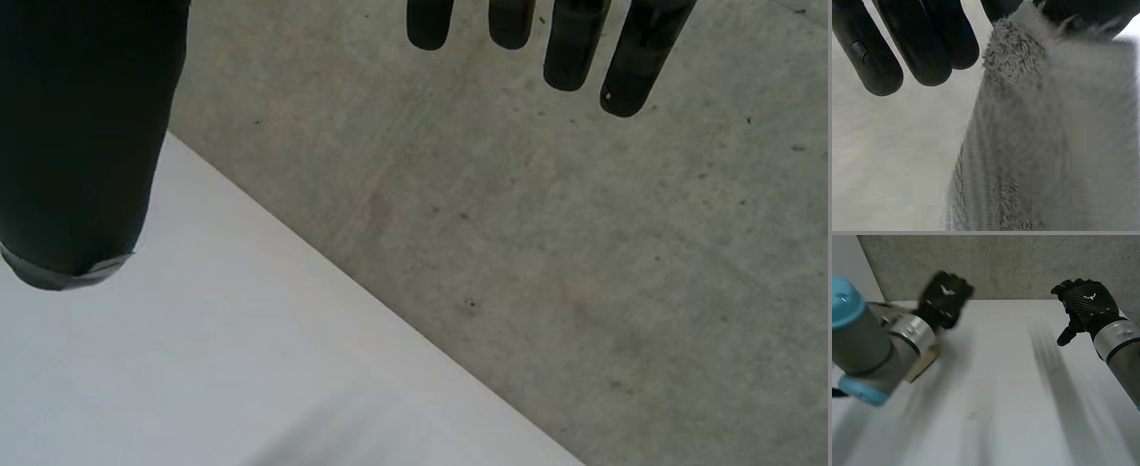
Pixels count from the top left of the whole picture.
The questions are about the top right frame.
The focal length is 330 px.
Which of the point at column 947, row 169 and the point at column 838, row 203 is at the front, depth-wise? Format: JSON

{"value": "point at column 838, row 203"}

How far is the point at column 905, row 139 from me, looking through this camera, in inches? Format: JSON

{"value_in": 24.2}

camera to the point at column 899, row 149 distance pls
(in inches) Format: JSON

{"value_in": 23.9}

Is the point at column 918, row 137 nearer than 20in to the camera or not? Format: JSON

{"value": false}

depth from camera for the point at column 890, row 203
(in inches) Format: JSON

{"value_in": 23.1}

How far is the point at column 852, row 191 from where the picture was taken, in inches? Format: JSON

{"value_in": 22.2}

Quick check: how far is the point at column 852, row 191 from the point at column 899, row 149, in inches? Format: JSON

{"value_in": 4.2}

